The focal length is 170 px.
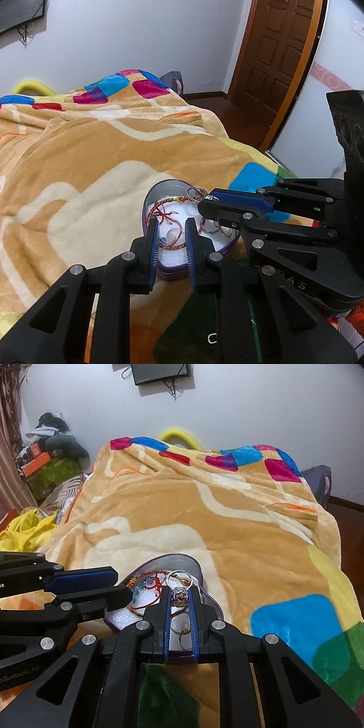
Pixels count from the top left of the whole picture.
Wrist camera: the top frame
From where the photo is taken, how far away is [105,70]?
1004 mm

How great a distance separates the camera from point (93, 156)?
0.205 meters

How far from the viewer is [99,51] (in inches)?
33.88

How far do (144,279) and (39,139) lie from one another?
26.3cm

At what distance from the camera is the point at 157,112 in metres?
0.477

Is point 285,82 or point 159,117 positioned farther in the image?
point 285,82

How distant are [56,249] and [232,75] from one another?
2.265 m

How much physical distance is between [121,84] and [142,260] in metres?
0.619

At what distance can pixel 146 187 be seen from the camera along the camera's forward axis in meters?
0.216

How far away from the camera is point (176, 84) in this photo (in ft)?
3.997

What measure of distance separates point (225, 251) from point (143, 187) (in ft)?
0.414

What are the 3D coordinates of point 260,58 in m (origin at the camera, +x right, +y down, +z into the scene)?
(0.867, -1.311, 1.349)

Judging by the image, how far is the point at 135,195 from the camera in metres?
0.205

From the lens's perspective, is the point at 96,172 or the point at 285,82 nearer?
the point at 96,172

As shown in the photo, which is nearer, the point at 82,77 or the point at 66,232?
the point at 66,232

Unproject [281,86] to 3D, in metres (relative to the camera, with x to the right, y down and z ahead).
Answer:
(1.022, -0.956, 1.336)

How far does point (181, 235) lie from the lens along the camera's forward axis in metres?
0.157
